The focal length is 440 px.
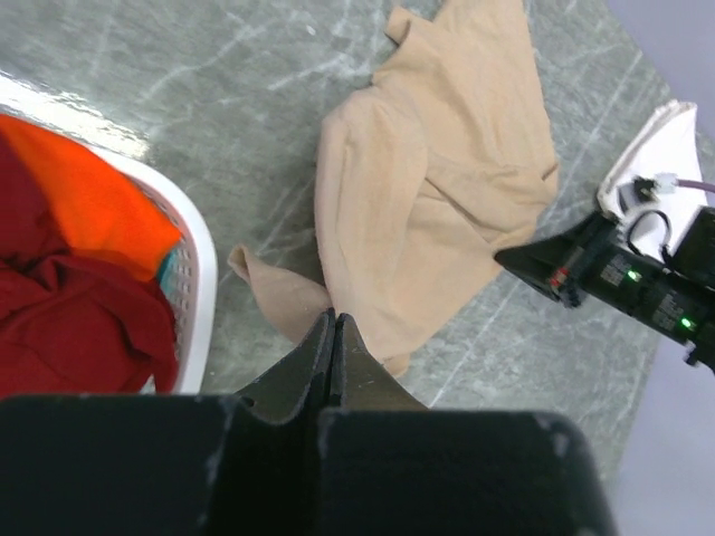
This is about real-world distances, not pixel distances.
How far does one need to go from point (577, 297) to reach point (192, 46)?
435 mm

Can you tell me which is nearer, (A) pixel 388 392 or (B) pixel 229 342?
(A) pixel 388 392

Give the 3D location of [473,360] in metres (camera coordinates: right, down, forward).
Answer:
(0.145, 0.110, 0.540)

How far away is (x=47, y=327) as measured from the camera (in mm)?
252

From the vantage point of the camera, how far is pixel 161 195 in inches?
10.30

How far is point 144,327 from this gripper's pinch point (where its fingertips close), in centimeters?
18.5

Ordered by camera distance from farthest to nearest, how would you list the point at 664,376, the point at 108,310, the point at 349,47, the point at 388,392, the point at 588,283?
1. the point at 664,376
2. the point at 588,283
3. the point at 349,47
4. the point at 108,310
5. the point at 388,392

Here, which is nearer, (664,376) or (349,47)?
(349,47)

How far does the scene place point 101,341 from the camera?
0.273 metres

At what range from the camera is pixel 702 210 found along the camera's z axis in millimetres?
370

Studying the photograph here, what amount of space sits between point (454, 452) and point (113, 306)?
28.4 cm

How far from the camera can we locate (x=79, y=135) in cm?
30.9

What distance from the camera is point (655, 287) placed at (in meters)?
0.402

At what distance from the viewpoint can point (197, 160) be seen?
35.1 centimetres

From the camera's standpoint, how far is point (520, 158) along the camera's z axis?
52.1 centimetres

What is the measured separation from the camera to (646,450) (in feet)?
2.500

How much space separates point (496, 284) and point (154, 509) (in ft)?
1.792

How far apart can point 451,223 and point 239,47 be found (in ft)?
0.858

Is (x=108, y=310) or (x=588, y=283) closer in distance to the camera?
(x=108, y=310)

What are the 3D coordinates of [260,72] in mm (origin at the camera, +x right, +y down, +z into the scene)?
(-80, -167, 365)

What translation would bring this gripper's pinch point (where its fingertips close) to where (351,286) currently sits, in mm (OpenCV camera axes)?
(2, -4, 239)

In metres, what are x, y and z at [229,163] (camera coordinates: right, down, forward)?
(-0.105, -0.089, 0.363)

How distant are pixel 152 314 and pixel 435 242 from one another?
0.952ft

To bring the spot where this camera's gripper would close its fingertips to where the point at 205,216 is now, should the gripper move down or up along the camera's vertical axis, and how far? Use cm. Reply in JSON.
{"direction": "up", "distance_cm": 6.3}

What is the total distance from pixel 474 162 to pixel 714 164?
60.7 cm

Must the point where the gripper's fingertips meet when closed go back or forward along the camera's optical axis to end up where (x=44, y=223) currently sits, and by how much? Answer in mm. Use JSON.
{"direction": "forward", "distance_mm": 72}

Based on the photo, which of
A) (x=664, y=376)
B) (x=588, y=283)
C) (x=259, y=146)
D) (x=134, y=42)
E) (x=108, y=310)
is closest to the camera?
(x=108, y=310)
